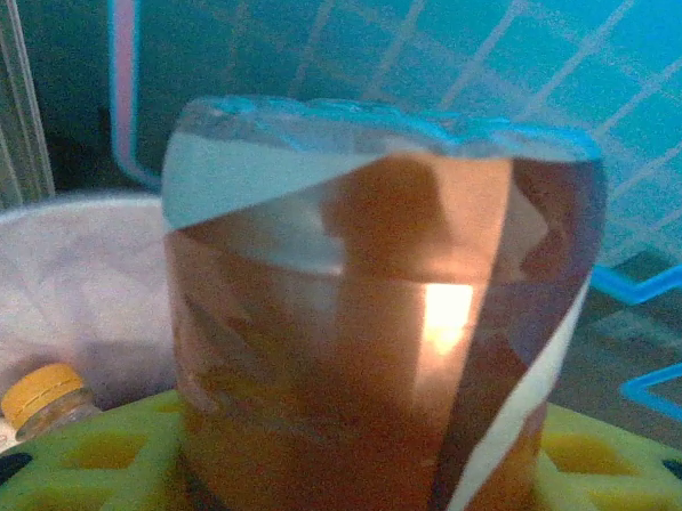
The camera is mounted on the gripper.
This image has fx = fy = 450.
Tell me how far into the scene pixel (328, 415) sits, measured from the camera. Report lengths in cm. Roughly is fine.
5
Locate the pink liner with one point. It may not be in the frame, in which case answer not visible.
(63, 283)
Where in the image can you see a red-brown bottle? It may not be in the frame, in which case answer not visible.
(370, 316)
